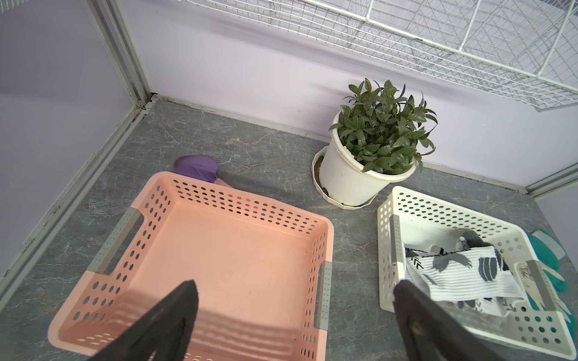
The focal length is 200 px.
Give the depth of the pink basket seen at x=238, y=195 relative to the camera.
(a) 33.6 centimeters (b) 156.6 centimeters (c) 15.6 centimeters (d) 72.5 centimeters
(a)
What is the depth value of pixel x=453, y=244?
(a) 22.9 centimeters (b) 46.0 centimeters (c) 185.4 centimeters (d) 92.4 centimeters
(b)
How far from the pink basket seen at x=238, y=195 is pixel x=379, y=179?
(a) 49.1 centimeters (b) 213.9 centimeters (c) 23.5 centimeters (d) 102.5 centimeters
(c)
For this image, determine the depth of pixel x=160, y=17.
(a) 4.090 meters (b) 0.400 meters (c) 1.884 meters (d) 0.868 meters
(b)
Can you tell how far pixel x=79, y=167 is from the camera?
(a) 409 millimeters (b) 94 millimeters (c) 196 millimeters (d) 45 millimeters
(a)
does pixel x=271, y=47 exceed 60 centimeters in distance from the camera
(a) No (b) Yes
(a)
